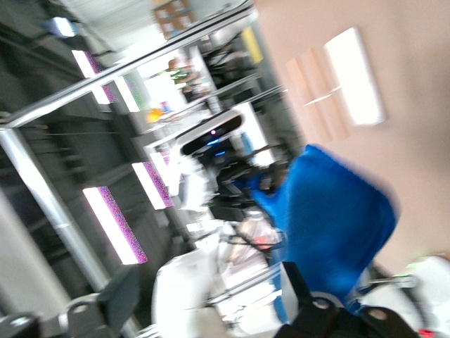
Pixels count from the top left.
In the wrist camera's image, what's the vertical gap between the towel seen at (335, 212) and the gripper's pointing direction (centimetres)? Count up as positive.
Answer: +2.8
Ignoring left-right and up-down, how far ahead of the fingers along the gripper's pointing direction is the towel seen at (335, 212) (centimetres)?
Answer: 2.6
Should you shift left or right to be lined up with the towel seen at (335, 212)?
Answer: right
